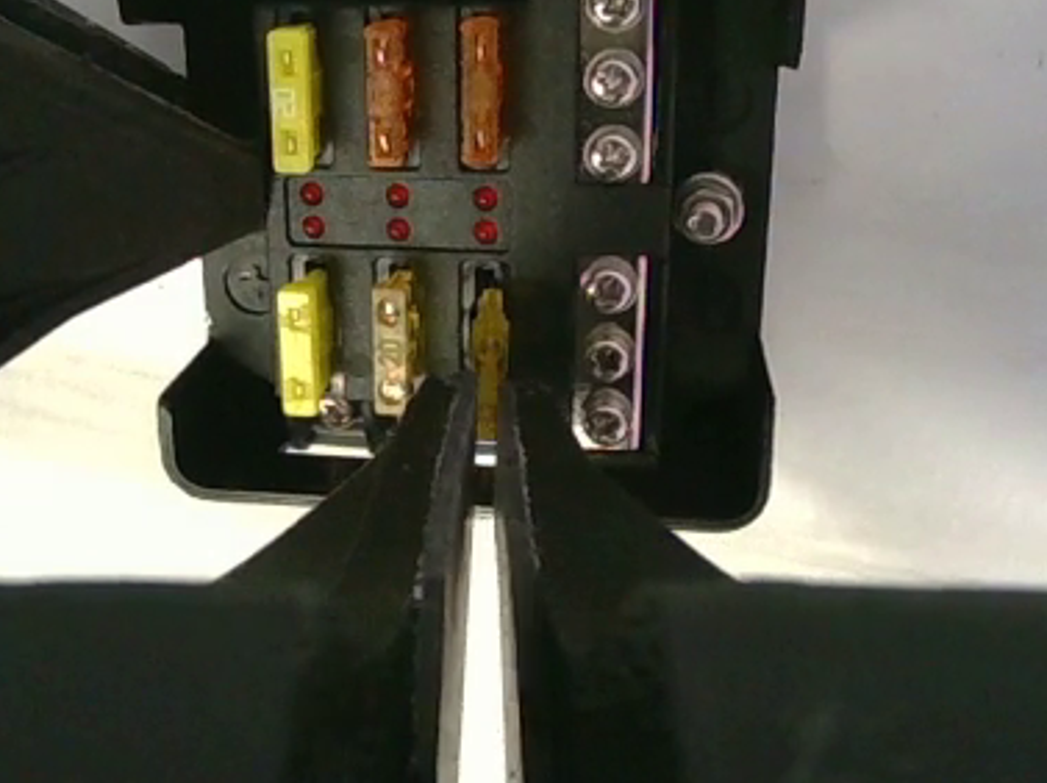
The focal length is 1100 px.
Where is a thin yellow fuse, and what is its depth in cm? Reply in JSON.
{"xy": [295, 79], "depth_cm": 14.7}
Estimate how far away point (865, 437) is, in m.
0.185
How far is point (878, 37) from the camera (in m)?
0.166
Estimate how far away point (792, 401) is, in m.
0.185
